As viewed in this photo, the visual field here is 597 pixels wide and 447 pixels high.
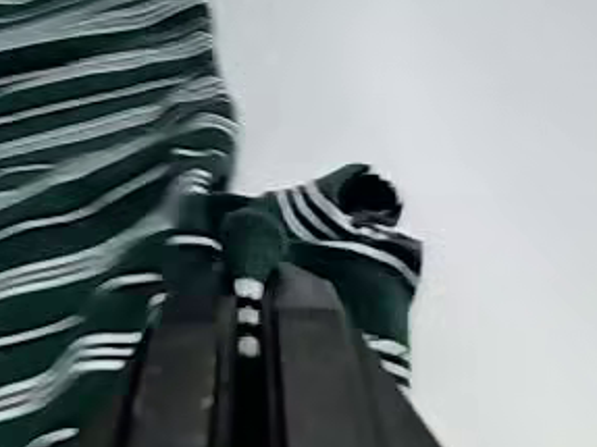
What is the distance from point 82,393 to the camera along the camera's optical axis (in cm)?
12.6

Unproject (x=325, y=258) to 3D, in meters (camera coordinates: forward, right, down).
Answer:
(0.125, 0.005, 0.007)

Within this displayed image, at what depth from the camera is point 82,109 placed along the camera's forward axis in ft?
0.771

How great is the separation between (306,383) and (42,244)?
0.398 feet

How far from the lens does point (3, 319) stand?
15.1 cm

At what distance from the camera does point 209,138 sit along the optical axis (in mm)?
187

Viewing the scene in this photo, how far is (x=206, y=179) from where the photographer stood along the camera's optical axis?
169 millimetres

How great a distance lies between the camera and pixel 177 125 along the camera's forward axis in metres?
0.196

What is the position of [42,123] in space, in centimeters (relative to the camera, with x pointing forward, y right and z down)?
(23.3, -9.7, -3.8)

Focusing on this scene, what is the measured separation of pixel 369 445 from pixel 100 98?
20.6 centimetres

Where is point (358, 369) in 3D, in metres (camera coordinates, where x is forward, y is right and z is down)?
(0.071, 0.007, 0.016)

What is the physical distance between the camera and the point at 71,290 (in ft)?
0.496

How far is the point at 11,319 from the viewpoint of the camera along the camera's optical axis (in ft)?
0.492

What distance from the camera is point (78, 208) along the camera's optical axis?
17.4cm
